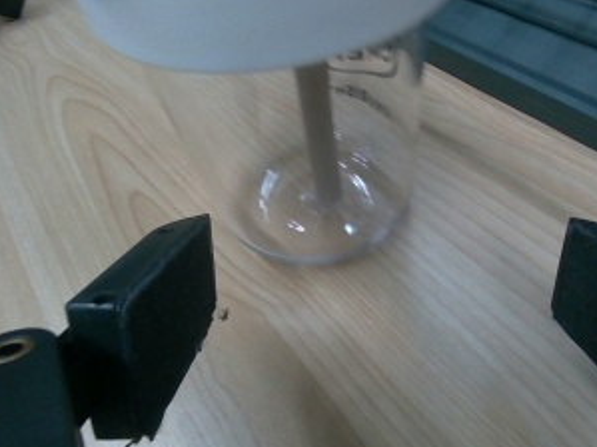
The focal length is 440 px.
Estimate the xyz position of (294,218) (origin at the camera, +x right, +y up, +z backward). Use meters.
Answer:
(-0.001, 0.002, -0.153)

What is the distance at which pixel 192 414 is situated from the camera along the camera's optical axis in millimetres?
128

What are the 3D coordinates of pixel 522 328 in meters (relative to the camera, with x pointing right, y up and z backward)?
(0.068, -0.032, -0.125)

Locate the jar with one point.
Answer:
(328,132)

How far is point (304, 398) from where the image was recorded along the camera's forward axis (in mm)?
125

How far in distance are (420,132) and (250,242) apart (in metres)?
0.09

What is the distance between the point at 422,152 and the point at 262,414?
11.5 cm

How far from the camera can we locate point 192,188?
0.18 meters

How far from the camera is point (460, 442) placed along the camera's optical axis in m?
0.11

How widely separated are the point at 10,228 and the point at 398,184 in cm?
15.5

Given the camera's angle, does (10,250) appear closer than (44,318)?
No

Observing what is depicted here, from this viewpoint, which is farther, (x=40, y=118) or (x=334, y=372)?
(x=40, y=118)

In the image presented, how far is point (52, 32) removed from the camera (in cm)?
28.6

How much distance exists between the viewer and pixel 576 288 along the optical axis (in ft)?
0.27

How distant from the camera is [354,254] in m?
0.15

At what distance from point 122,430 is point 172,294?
0.071ft

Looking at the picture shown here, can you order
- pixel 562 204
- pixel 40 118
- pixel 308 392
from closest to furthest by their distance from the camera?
pixel 308 392 < pixel 562 204 < pixel 40 118

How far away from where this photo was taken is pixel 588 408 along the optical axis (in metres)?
0.11
